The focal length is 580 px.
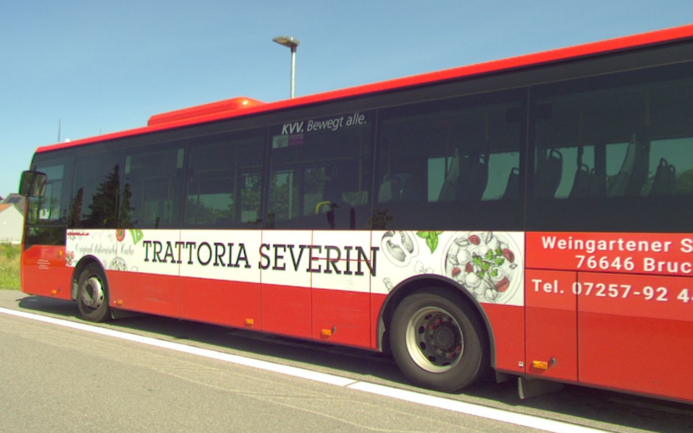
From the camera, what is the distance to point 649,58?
4435 millimetres

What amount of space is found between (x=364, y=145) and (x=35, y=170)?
630 cm

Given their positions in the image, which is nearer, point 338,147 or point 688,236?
point 688,236

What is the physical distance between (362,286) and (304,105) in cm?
211

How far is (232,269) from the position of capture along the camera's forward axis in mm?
6930

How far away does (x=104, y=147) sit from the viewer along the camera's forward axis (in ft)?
29.7

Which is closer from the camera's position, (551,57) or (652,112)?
(551,57)

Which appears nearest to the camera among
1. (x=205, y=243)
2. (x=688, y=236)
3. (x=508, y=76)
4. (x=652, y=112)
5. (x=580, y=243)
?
(x=688, y=236)

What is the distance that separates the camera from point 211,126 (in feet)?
24.5

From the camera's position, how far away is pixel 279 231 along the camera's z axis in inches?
256

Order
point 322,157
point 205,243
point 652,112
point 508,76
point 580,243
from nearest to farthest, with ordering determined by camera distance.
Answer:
point 580,243
point 508,76
point 652,112
point 205,243
point 322,157

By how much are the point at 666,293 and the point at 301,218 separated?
346cm

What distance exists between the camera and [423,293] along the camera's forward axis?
6.16 metres

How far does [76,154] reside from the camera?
30.9 feet

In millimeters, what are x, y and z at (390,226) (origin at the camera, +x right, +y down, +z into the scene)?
(422, 91, 5669)

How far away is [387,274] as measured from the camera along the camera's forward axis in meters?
5.67

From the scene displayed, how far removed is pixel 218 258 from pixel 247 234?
60 cm

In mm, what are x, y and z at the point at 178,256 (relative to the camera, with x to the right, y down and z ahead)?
(-2239, 513, 7541)

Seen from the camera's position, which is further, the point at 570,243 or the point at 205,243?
the point at 205,243

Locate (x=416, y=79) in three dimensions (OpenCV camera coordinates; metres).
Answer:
(0.67, -1.30, 5.67)

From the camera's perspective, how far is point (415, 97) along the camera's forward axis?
564 centimetres

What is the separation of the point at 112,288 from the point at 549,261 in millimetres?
6319

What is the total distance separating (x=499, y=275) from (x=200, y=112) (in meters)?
4.70
